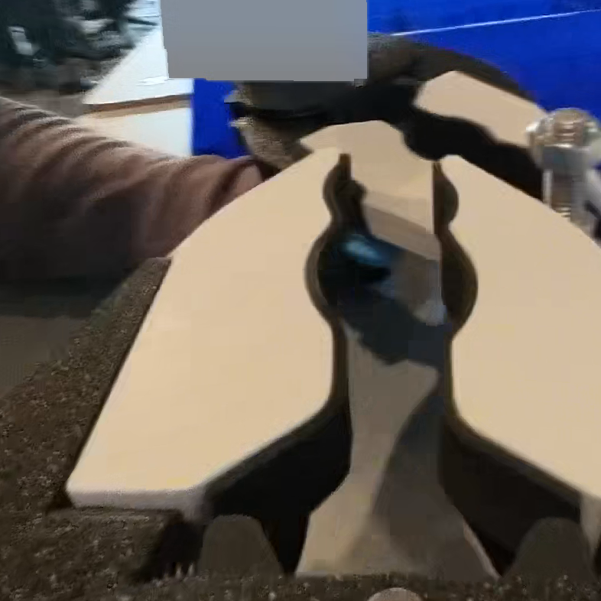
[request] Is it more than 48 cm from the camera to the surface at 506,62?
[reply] no
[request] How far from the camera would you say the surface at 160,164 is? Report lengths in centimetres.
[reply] around 31.3 cm
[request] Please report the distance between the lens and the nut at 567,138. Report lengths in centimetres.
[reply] around 12.8 cm
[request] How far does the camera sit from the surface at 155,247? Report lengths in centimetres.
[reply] around 30.4 cm
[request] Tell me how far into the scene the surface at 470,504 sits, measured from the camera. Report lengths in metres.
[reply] around 0.078 m
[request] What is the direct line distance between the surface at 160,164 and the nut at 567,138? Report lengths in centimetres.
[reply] around 22.7 cm
